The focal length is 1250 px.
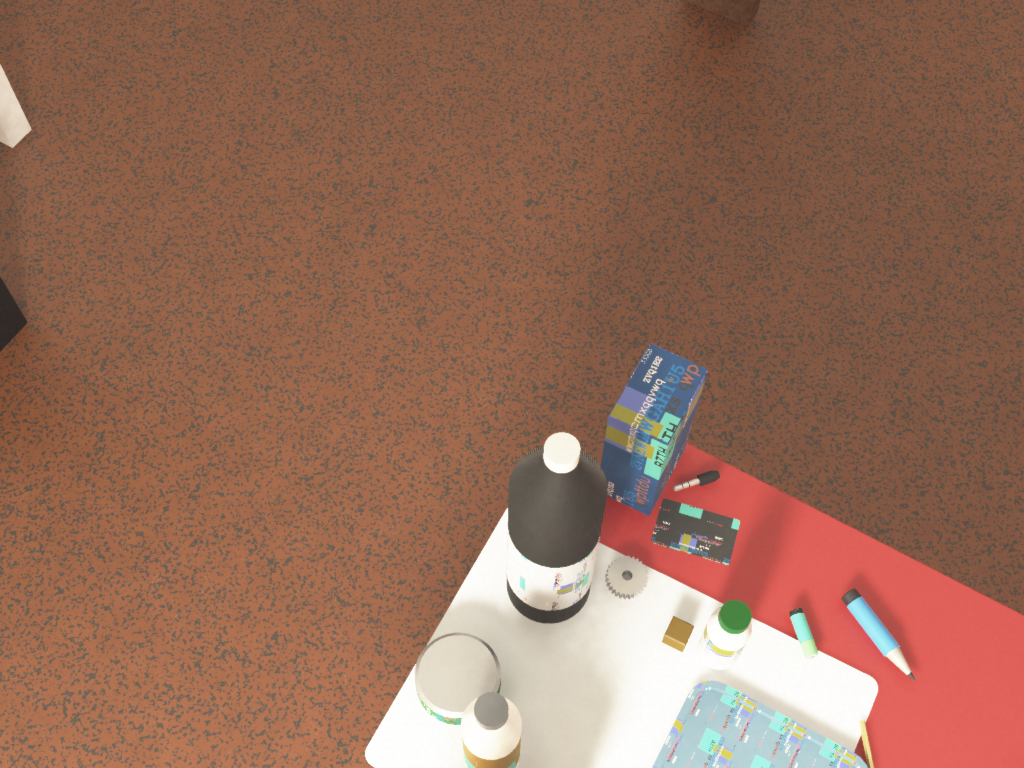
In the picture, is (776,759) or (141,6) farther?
(141,6)

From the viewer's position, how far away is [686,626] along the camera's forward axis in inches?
49.56

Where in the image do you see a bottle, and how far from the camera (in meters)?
[725,635], 1.191 meters

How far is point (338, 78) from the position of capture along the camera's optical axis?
8.428 ft

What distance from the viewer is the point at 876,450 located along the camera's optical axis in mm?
2156

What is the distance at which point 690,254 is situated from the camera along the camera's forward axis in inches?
92.83

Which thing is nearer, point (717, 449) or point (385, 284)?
point (717, 449)

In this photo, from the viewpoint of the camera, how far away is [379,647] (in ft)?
6.468

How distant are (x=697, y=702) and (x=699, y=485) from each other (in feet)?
0.792

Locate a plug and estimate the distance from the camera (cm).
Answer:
(699, 480), 135.9 cm

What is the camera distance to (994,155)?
8.160ft

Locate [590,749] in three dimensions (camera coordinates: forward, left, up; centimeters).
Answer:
(122.0, -7.7, -35.7)

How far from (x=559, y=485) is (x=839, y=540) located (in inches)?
16.83

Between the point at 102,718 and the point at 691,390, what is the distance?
1.170m

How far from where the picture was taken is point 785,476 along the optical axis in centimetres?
212.9

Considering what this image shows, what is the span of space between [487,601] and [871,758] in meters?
0.408

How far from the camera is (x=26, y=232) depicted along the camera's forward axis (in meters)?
2.365

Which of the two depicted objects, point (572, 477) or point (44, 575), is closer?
point (572, 477)

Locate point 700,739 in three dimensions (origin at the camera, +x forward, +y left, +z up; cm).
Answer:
(122.3, -18.5, -34.8)
